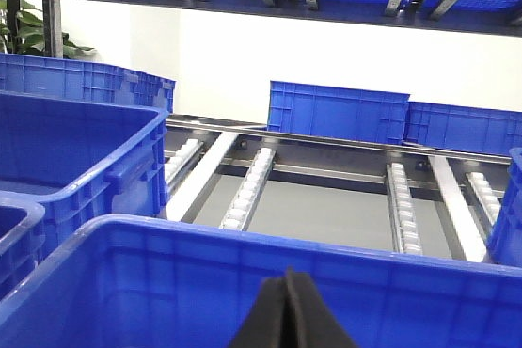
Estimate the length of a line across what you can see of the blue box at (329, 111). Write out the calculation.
True size ≈ 37.2 cm
Edges: (270, 106), (404, 119)
Size in the image = √((404 − 270)² + (119 − 106)²) = 135 px
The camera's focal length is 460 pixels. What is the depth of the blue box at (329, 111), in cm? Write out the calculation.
Depth = focal length × true size / size in the image = 460 × 37.2 / 135 = 126.8 cm
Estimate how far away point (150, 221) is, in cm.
42.9
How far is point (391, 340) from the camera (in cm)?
43.6
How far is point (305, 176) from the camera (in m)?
1.00
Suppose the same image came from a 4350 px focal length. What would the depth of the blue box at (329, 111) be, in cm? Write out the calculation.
Depth = focal length × true size / size in the image = 4350 × 37.2 / 135 = 1198.7 cm
